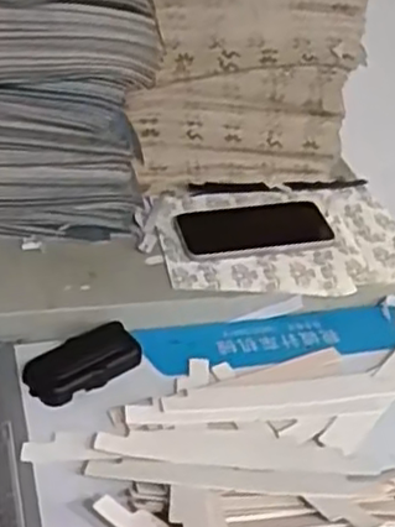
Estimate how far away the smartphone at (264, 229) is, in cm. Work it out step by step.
Opposite edges: (179, 238), (329, 223)
Physical size across the line of sight ≈ 16.4 cm
Apparent size = √((329 - 179)² + (238 - 223)²) = 151 px
Focal length ≈ 780 px
Depth = focal length · physical size / apparent size = 780 · 16.4 / 151 = 84.7 cm
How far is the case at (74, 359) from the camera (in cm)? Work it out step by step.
Opposite edges: (29, 393), (135, 339)
Physical size across the line of sight ≈ 11.0 cm
Apparent size = √((135 - 29)² + (393 - 339)²) = 119 px
Depth = focal length · physical size / apparent size = 780 · 11.0 / 119 = 72.1 cm
